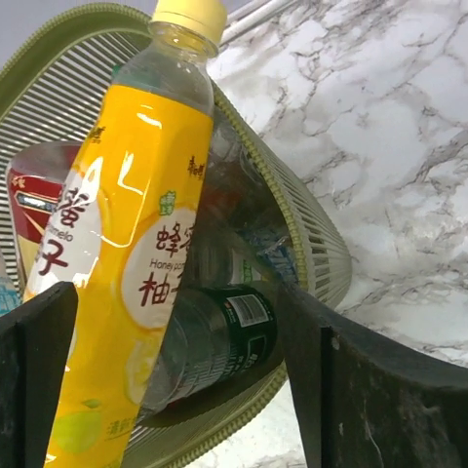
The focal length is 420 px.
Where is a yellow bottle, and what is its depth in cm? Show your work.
Location: (119, 228)
Endpoints: (55, 210), (187, 248)
Apparent size = sqrt((187 - 55)**2 + (248 - 210)**2) = 137 px
Actual size ~ 5.5 cm
Depth = focal length * actual size / apparent size = 420 * 5.5 / 137 = 16.9 cm
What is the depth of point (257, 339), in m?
0.282
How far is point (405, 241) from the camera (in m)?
0.419
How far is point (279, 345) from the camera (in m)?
0.302
